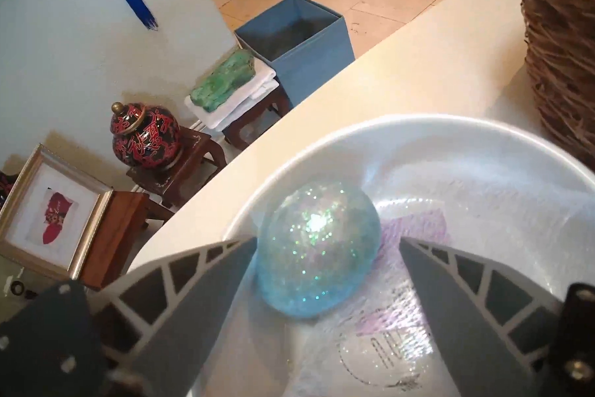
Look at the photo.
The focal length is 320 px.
Question: the blue glitter egg, width
Answer in a sentence.
Answer: I'd estimate 4.3 centimeters.

